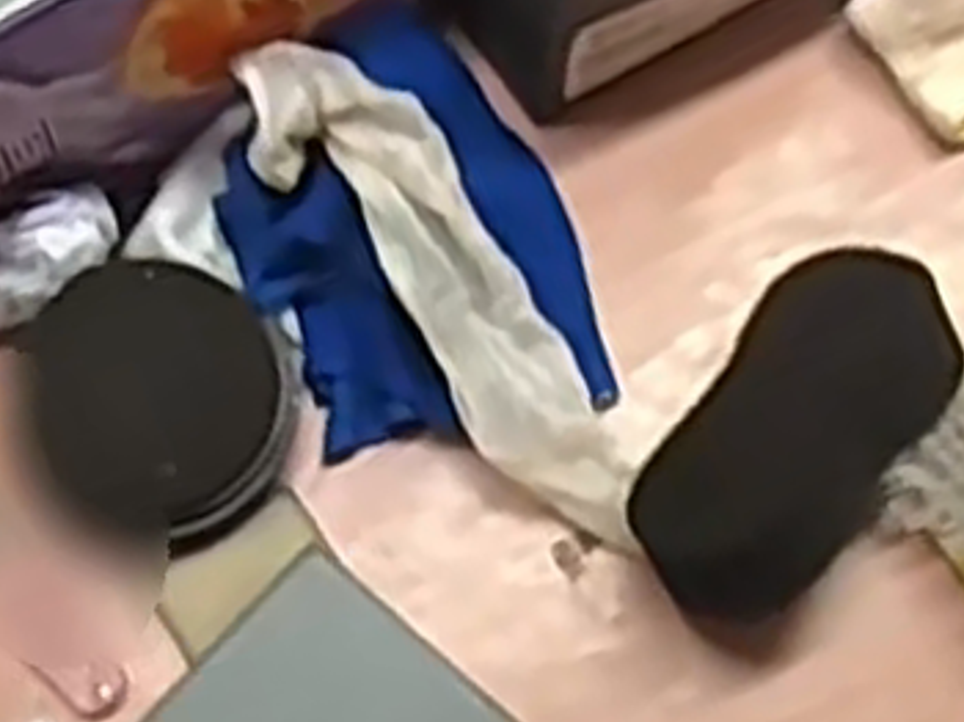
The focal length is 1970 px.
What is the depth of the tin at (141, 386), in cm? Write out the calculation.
Endpoints: (169, 260), (169, 552)
Real size ≈ 9.6 cm
Apparent size = 552 - 260 = 292 px
Distance = focal length * real size / apparent size = 1970 * 9.6 / 292 = 64.8 cm
